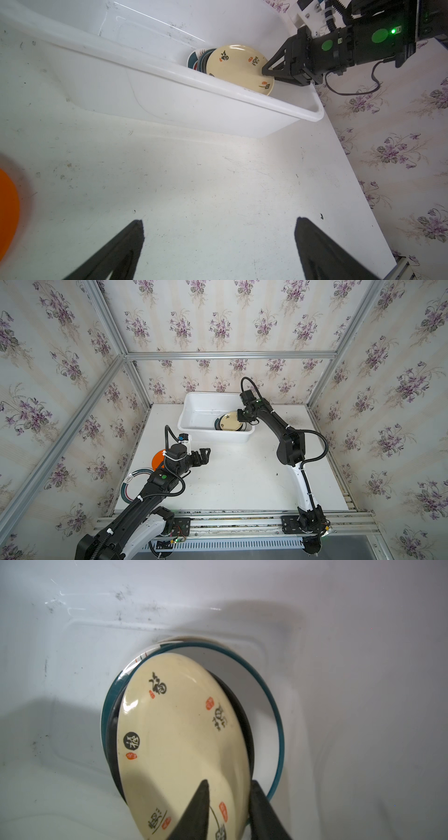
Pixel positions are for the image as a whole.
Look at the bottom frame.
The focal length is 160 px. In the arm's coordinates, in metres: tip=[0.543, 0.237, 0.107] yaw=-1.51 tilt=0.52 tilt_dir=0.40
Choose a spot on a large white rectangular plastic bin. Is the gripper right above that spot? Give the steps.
Large white rectangular plastic bin: pixel (72, 632)
Spot straight below the gripper: (226, 789)
Gap right in the picture: about -0.255 m
Gap up in the picture: about 0.145 m
Picture right, in the arm's axes = (cos(yaw), sin(yaw)) = (cos(-1.51), sin(-1.51)) = (0.061, -0.998)
Picture up, in the arm's axes = (-sin(yaw), cos(yaw)) = (0.998, 0.061)
Move = gap right * picture right + gap up * picture up = -0.255 * (0.061, -0.998) + 0.145 * (0.998, 0.061) = (0.129, 0.263) m
New position = tip + move = (0.543, 0.237) + (0.129, 0.263) = (0.672, 0.500) m
Distance to move = sqrt(0.129^2 + 0.263^2) = 0.293 m
Lined up (within 0.02 m)? 0.293 >= 0.02, so no
